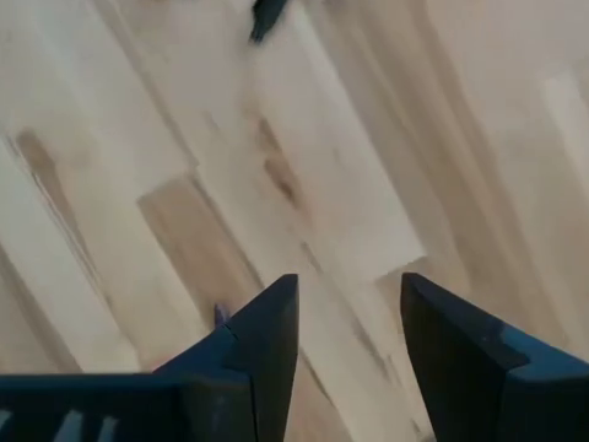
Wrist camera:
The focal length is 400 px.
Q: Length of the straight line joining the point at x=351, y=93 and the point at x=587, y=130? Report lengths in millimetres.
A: Approximately 123 mm
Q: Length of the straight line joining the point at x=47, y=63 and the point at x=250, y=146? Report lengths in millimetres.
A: Approximately 119 mm
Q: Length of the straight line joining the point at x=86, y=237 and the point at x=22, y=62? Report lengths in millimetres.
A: Approximately 101 mm
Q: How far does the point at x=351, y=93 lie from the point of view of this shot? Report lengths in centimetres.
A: Approximately 20.6 cm
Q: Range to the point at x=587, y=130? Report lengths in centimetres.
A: Approximately 19.5 cm
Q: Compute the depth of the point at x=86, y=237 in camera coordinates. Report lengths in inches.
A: Approximately 9.3 in
